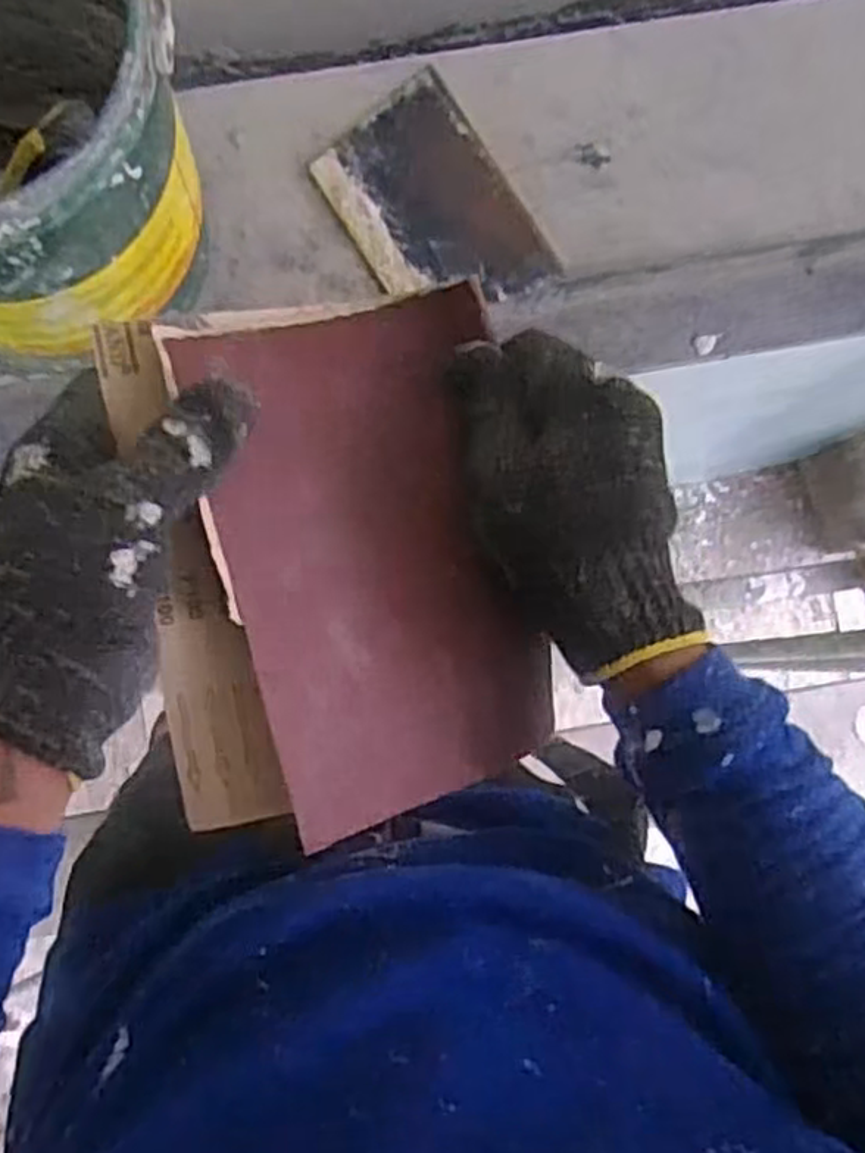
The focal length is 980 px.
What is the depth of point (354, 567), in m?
0.377
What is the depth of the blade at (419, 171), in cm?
58.0
